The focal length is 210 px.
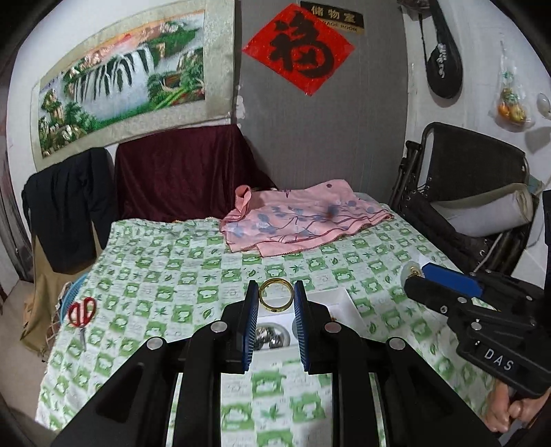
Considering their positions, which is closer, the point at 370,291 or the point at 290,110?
the point at 370,291

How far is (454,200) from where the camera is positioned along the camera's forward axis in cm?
53.1

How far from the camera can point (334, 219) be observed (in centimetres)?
60.9

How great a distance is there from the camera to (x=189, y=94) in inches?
23.21

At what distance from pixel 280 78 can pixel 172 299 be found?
0.79m

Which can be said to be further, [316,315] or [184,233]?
[184,233]

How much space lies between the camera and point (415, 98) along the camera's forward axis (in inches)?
25.97

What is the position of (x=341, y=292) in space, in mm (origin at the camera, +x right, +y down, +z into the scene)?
(113, 102, 347)

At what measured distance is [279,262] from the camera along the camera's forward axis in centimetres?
47.3

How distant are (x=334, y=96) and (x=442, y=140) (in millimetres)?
474

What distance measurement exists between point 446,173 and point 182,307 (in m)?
0.95

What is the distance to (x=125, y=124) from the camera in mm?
591

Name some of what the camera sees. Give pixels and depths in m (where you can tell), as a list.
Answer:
- white box (341, 302): 0.354 m
- gold bangle (276, 296)
- green-checked tablecloth (172, 268): 0.448 m

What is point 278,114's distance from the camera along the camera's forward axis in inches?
28.12

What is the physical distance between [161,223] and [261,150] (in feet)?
1.51

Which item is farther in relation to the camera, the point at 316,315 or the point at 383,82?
the point at 383,82

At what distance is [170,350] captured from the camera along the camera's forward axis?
66mm

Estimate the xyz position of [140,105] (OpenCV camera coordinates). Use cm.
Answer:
(-51.6, -48.8, 56.8)
